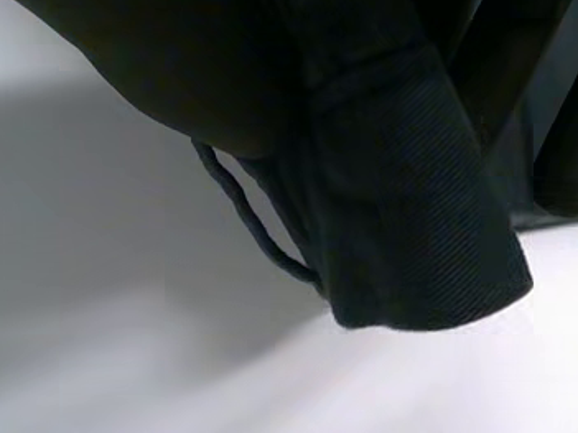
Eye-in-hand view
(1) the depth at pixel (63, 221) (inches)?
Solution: The depth is 7.8 inches.
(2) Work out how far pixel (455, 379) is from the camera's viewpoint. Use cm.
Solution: It's about 26.2 centimeters away.
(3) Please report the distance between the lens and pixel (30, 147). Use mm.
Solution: 199 millimeters from the camera.
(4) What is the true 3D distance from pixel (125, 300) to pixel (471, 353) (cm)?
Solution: About 14.6 centimeters, straight-line.
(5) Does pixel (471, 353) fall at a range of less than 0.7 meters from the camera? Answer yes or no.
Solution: Yes.
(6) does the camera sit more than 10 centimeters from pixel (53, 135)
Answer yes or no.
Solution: Yes.
